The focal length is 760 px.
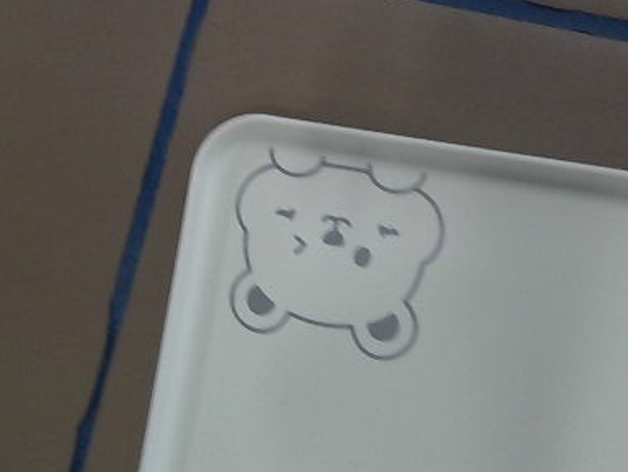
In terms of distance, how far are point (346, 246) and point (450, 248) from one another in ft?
0.162

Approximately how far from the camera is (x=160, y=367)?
37.4cm

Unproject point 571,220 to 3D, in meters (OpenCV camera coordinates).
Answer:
(0.116, -0.007, 0.344)

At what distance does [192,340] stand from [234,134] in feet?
0.344

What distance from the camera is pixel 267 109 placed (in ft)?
1.253

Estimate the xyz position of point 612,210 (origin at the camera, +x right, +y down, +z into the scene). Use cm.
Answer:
(13.4, -1.1, 34.0)

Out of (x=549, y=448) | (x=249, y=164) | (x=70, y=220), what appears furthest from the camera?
(x=70, y=220)

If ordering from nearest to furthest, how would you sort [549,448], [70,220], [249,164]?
[549,448]
[249,164]
[70,220]

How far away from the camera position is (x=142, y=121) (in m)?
0.398

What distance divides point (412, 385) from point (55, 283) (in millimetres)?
195

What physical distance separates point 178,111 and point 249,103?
3.8 centimetres

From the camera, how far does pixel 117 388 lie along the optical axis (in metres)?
0.395

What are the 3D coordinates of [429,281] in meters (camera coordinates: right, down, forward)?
(0.054, 0.021, 0.359)

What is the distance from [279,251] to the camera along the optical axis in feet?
1.231

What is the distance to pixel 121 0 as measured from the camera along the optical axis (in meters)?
0.403

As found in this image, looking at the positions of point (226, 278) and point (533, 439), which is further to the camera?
point (226, 278)

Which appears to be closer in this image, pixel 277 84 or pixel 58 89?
pixel 277 84

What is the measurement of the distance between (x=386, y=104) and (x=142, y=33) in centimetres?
13.6

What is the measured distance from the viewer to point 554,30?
351mm

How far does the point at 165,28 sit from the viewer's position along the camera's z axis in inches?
15.63

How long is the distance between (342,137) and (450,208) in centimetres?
6.2

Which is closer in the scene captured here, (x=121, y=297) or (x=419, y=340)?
(x=419, y=340)

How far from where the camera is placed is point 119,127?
1.315ft
